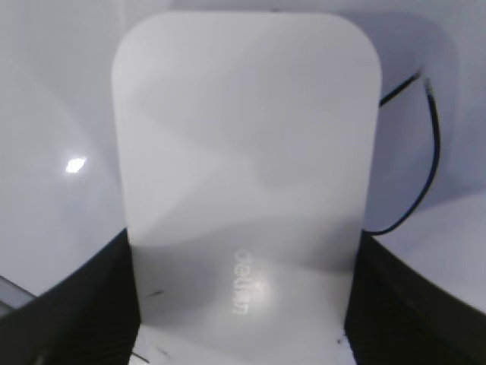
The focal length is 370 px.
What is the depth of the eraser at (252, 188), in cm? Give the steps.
Physical span ≈ 6.0 cm
Endpoints: (122, 188), (367, 188)
Apparent span = 367 − 122 = 245 px
Depth = focal length × physical span / apparent span = 370 × 6.0 / 245 = 9.1 cm
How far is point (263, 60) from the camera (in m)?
0.082
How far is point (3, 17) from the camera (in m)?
0.095
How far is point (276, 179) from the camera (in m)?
0.090
